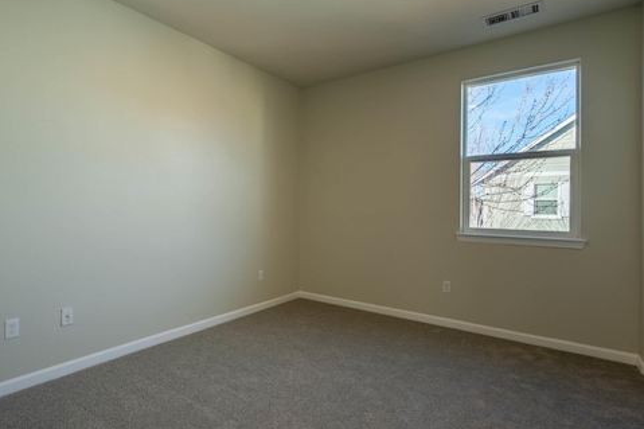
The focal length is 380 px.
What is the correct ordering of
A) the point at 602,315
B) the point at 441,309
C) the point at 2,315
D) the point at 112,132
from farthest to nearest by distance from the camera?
the point at 441,309 → the point at 602,315 → the point at 112,132 → the point at 2,315

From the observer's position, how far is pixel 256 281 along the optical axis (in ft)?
13.4

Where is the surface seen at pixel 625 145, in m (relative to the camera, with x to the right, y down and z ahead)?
(2.24, -0.51, 3.12)

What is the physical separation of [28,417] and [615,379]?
363 cm

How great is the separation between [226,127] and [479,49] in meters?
2.46

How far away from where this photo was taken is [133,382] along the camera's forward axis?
228 centimetres

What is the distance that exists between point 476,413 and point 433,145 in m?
2.46

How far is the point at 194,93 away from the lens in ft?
10.9

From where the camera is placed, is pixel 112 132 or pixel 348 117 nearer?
pixel 112 132

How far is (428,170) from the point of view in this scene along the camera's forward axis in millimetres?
3900

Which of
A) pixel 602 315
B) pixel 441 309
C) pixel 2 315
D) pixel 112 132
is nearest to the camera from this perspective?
pixel 2 315

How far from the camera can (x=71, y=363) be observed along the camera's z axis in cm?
238

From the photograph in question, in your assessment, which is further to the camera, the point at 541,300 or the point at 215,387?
the point at 541,300

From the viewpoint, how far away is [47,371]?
7.37 ft

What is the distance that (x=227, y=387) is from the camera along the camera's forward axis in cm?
230

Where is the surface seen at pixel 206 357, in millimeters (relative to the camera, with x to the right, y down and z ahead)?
(-890, 1087, 2759)

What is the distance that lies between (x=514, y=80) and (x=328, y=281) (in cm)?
275

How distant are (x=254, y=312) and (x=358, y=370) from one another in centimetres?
165

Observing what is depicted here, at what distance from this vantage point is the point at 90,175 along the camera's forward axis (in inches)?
99.8

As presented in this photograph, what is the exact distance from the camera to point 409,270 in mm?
4007

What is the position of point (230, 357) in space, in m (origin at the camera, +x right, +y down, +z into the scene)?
(-0.71, 1.09, 2.79)

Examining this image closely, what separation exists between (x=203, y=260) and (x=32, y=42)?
6.82 feet

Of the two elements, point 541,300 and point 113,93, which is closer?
point 113,93
